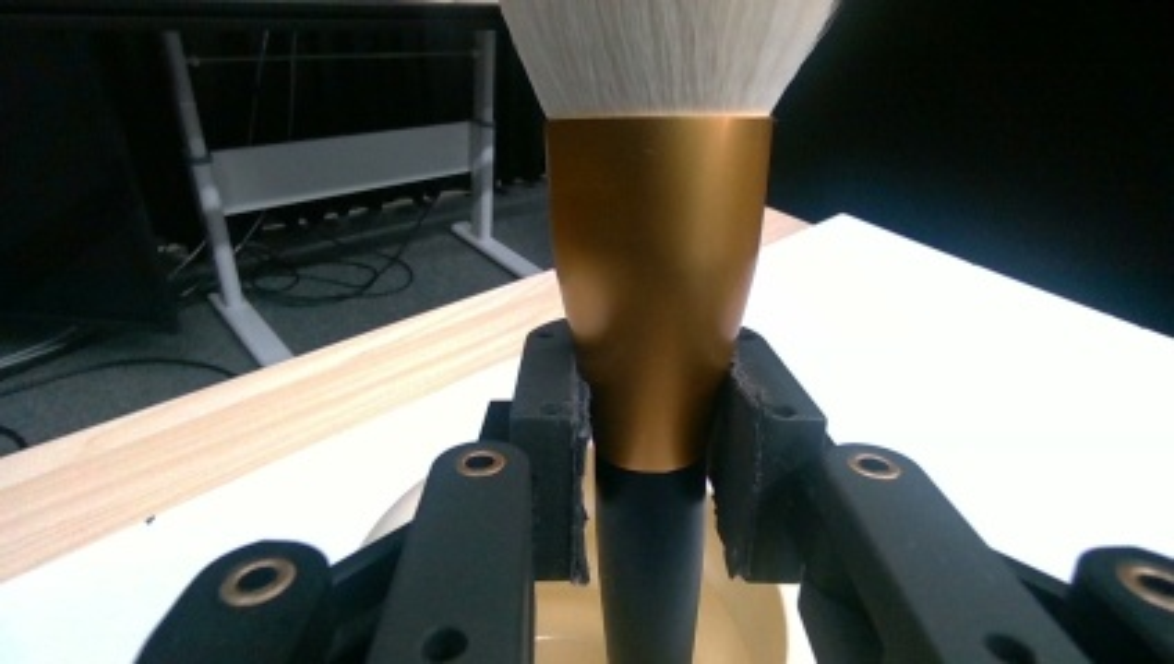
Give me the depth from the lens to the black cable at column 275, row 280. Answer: around 67.0 inches
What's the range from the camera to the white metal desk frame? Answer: around 57.9 inches
